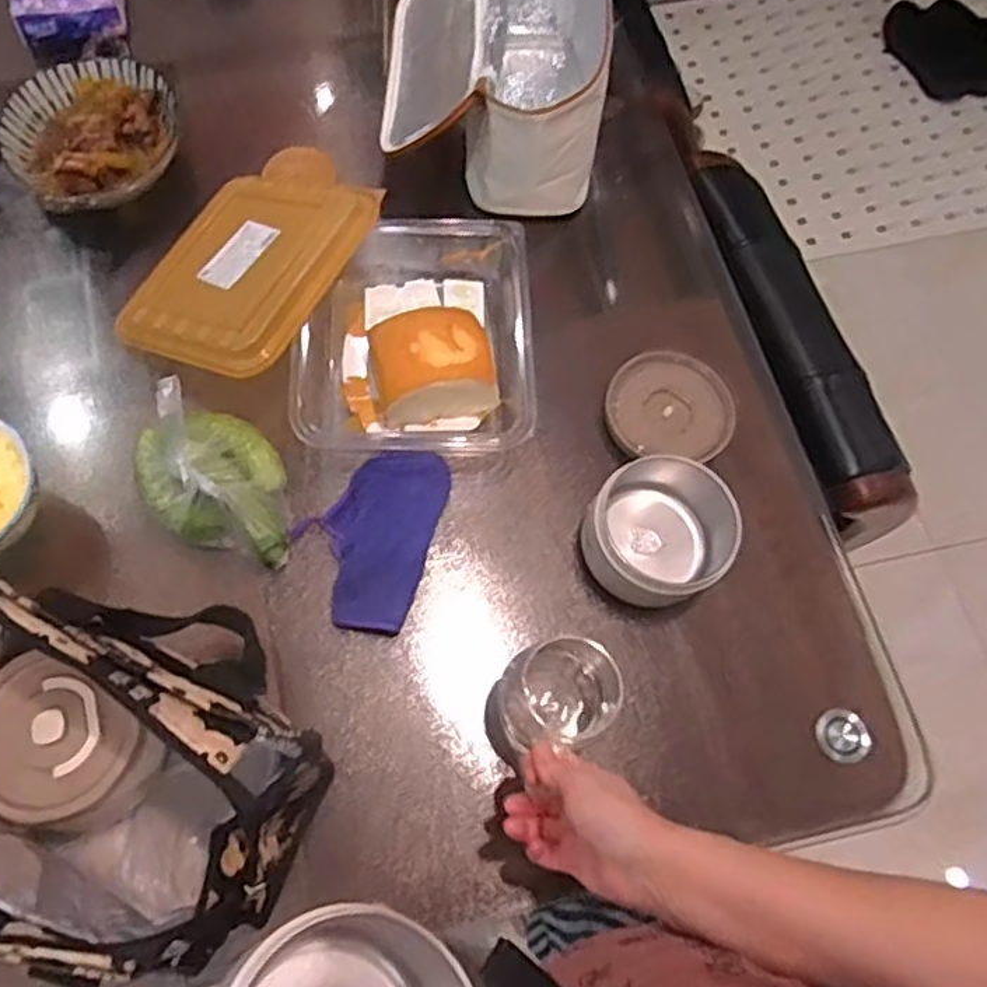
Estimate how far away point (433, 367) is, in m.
0.72
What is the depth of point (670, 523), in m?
0.67
